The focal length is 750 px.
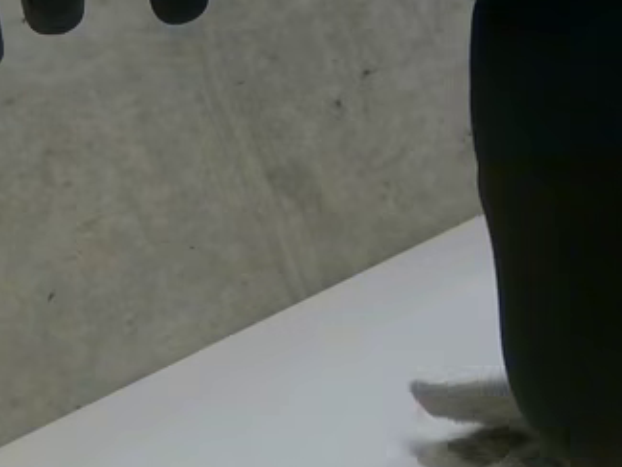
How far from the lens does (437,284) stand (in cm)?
59.2

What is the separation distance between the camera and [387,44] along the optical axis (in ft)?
2.39

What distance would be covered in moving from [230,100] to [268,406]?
30.5 cm

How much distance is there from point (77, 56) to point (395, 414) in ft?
1.34

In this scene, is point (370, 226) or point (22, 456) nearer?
point (22, 456)

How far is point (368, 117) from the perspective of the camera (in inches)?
28.44

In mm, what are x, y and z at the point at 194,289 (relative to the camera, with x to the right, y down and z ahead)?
(-104, 50, 663)

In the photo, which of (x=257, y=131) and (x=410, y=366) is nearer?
(x=410, y=366)

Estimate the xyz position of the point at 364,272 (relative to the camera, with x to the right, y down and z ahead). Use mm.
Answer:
(48, 38, 715)

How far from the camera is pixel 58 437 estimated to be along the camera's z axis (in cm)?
56.9

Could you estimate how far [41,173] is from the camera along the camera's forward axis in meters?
0.61

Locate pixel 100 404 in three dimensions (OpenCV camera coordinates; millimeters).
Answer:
(-179, 146, 615)

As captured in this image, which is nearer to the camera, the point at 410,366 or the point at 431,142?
the point at 410,366

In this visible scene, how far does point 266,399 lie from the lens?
0.49 metres

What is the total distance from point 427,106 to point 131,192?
0.963 ft

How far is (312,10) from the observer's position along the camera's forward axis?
2.297ft

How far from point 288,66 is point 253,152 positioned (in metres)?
0.08

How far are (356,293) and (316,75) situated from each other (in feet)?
0.67

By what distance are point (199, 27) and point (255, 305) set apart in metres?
0.25

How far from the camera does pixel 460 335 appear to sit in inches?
18.53

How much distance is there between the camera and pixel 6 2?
600 mm
